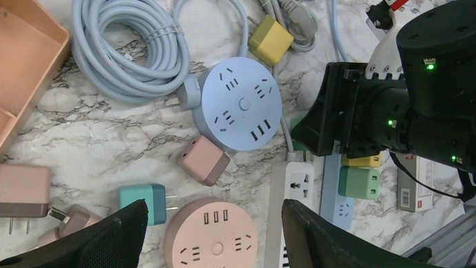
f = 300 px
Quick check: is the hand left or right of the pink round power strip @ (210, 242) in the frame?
right

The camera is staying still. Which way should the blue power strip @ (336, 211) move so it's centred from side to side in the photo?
left

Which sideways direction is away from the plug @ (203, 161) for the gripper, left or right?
right

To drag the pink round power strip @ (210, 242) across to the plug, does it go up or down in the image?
up

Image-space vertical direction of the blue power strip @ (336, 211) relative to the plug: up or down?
down

